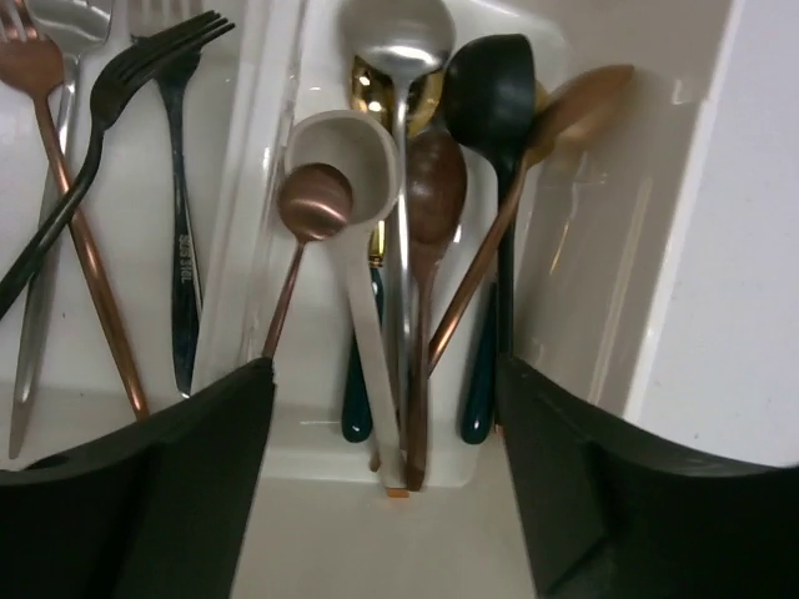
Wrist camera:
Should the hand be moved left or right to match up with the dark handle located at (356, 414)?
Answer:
It's left for the dark handle located at (356, 414).
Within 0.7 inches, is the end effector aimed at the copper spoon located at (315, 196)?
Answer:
No.
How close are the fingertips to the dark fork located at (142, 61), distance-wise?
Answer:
It's 14.2 centimeters.
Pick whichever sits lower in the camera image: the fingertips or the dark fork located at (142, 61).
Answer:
In the camera image, the fingertips appear lower than the dark fork located at (142, 61).
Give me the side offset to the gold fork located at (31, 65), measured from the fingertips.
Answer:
Maybe 13.3 centimeters left.
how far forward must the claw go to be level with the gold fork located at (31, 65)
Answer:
Around 10.6 centimeters forward.
